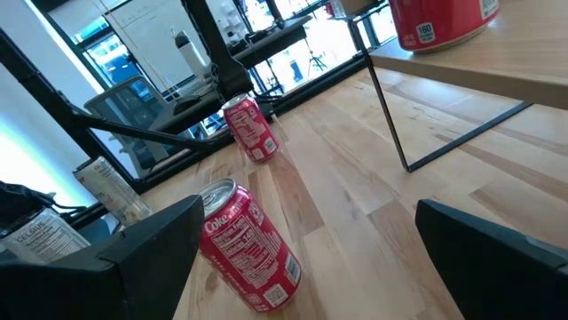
Tell me whether the red Coca-Cola can at pixel (247, 124) is left or right of the silver can at pixel (44, 240) in the image.
Right.
If the fingers spread to 3.8 cm, is the red Coca-Cola can at pixel (247, 124) too wide for them? Answer yes or no.
Yes.
Take the red Coca-Cola can at pixel (247, 124) as the reference point: in the frame, is the silver can at pixel (44, 240) up or down from it?
Down.
With respect to the camera, is the red Coca-Cola can at pixel (247, 124) moved farther or closer when it's brought to the silver can at pixel (44, 240)?
Closer.
